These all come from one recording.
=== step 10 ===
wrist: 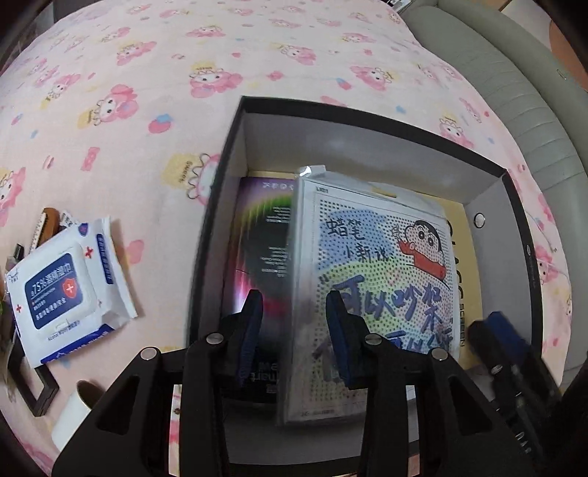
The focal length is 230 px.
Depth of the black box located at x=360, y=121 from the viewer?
157 millimetres
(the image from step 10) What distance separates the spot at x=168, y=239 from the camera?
173 millimetres
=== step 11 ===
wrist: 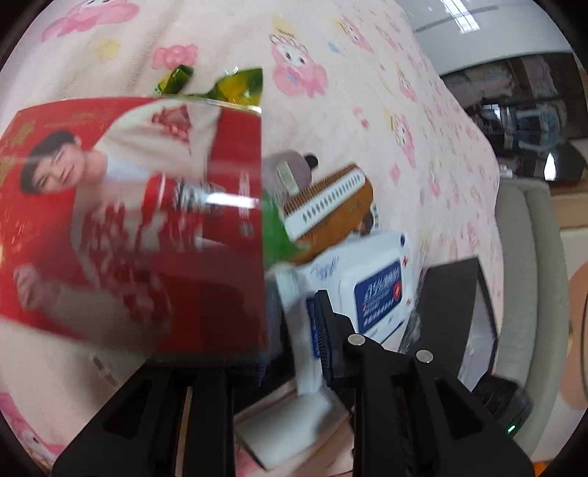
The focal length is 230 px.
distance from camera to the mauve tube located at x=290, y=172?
134 millimetres
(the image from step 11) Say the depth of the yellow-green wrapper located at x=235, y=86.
92 millimetres
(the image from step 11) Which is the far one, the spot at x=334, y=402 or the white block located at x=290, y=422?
The spot at x=334, y=402
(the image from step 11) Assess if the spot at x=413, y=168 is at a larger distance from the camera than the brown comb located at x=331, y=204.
Yes
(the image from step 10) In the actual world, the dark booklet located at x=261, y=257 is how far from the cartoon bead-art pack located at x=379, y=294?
90 millimetres
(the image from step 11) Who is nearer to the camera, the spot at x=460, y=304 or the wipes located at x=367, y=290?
The wipes located at x=367, y=290
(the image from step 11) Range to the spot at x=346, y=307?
145 millimetres
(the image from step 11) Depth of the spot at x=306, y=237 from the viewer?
149 millimetres
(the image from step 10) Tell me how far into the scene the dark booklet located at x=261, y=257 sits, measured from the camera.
166 millimetres
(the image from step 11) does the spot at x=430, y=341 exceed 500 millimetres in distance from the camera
No
